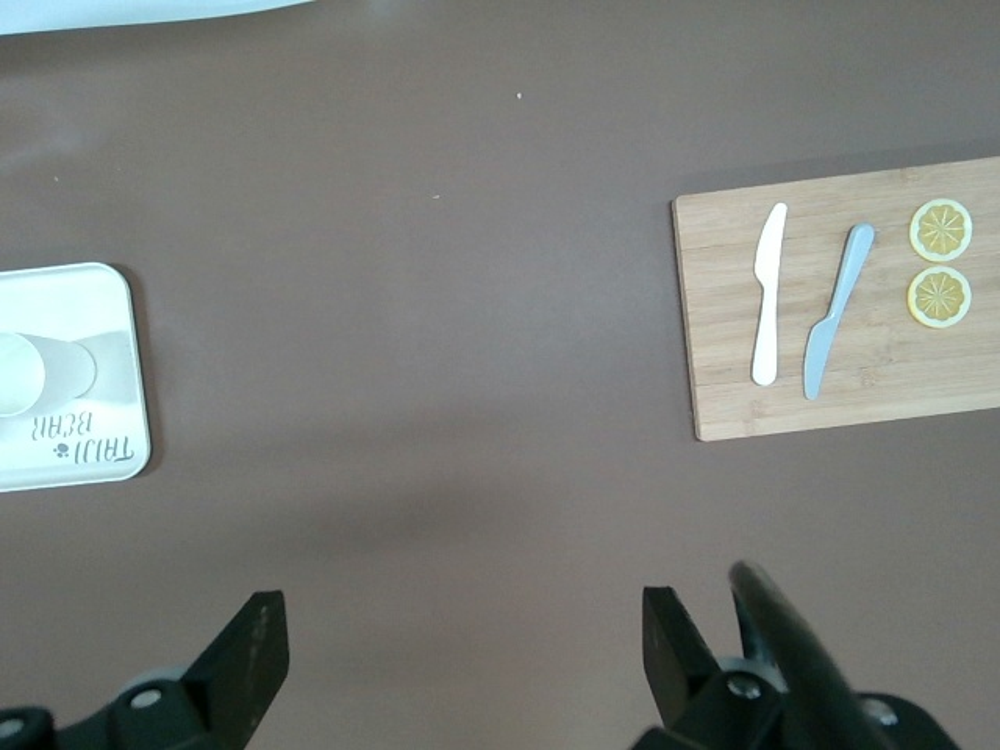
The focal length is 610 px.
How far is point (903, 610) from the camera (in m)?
0.601
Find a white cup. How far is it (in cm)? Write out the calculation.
Location: (42, 371)
Edge pixels: (48, 338), (48, 410)
Span in pixels = 410 − 338 = 72 px
Real span ≈ 6.7 cm
Depth = focal length × real span ÷ span in pixels = 610 × 6.7 ÷ 72 = 56.8 cm
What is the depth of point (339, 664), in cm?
62.0
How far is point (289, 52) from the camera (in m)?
0.589
